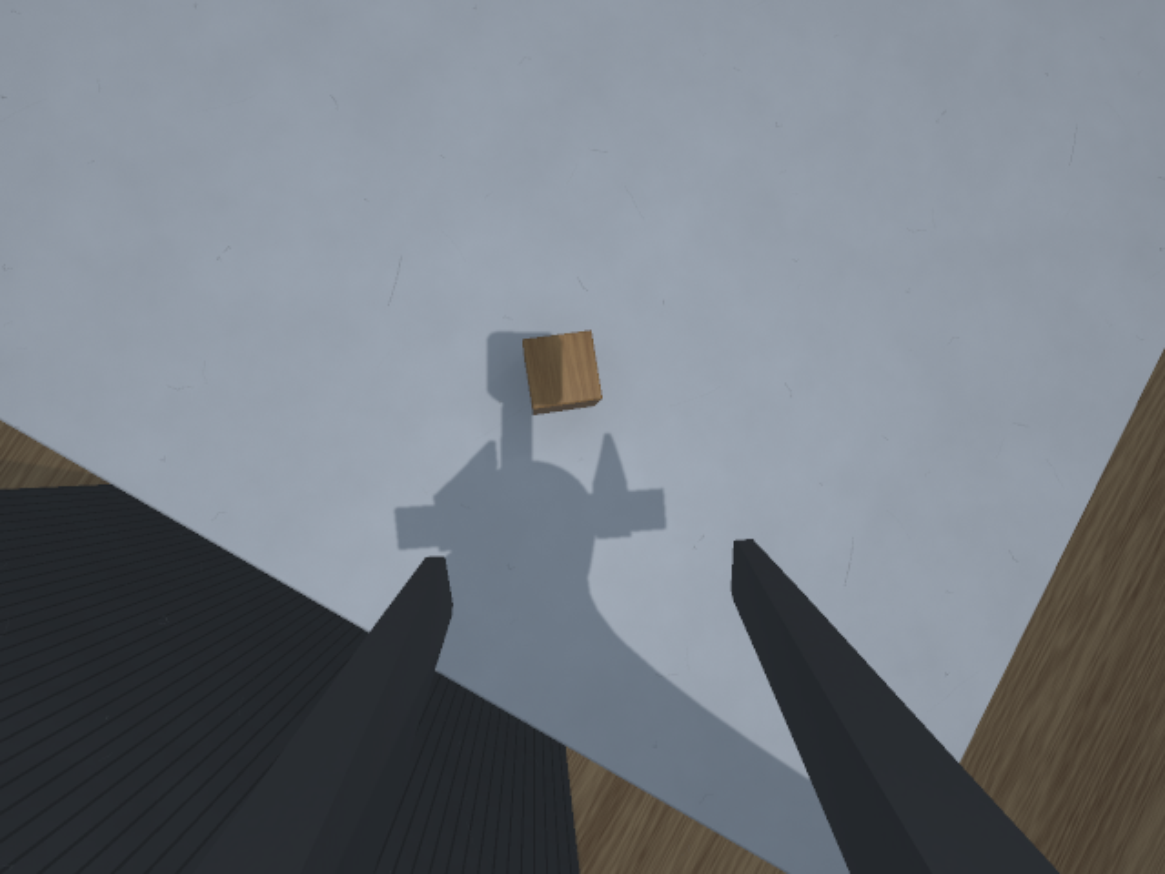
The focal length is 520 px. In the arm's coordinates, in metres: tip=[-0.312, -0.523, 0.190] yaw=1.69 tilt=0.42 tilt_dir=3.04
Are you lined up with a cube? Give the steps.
Cube: pixel (561, 372)
Going straight down, the gripper lands at: (552, 499)
Error right in the picture ≈ 0.008 m
Error up in the picture ≈ 0.074 m
Picture right, in the arm's axes = (cos(yaw), sin(yaw)) = (cos(1.69), sin(1.69)) = (-0.119, 0.993)
Picture up, in the arm's axes = (-sin(yaw), cos(yaw)) = (-0.993, -0.119)
Move = error right · picture right + error up · picture up = 0.008 · (-0.119, 0.993) + 0.074 · (-0.993, -0.119) = (-0.074, -0.001) m
New position = tip + move = (-0.312, -0.523) + (-0.074, -0.001) = (-0.386, -0.524) m
Length of the move = √((-0.074)² + (-0.001)²) = 0.074 m
Lined up (within 0.02 m)? 0.074 ≥ 0.02, so no
